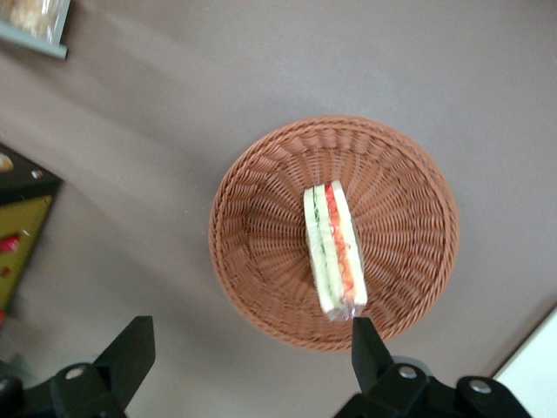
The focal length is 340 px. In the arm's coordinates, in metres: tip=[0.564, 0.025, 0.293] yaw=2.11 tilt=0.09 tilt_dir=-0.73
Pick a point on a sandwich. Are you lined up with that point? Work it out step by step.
Sandwich: at (332, 248)
Going straight down, the gripper lands at: (287, 212)
Offset right in the image ≈ 0.052 m
Offset up in the image ≈ -0.024 m
Image right, in the arm's axes = (cos(yaw), sin(yaw)) = (cos(2.11), sin(2.11)) = (-0.513, 0.858)
Image up, in the arm's axes = (-sin(yaw), cos(yaw)) = (-0.858, -0.513)
Move = offset right * image right + offset up * image up = 0.052 * (-0.513, 0.858) + (-0.024) * (-0.858, -0.513) = (-0.006, 0.057) m
Target = tip + move = (0.564, 0.025) + (-0.006, 0.057) = (0.558, 0.082) m
Length of the move = sqrt((-0.006)^2 + 0.057^2) = 0.057 m
Lined up (within 0.02 m)? 0.057 >= 0.02, so no
